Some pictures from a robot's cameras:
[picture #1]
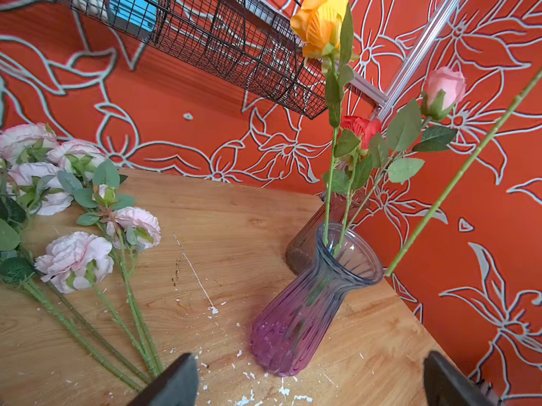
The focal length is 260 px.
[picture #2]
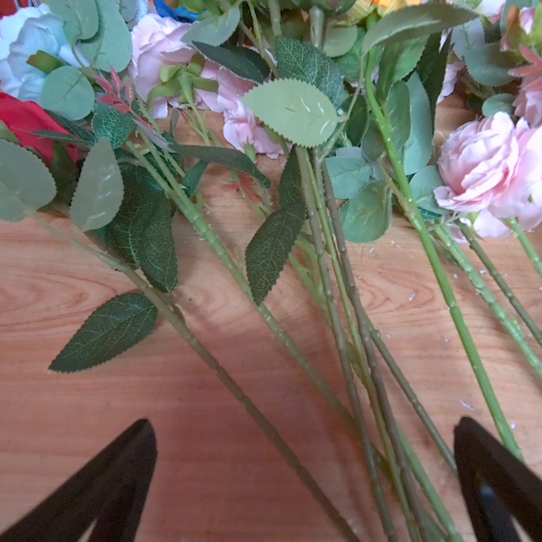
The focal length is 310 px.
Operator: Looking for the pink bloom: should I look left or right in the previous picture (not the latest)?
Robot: Left.
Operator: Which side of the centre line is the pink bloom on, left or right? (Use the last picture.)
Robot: Right.
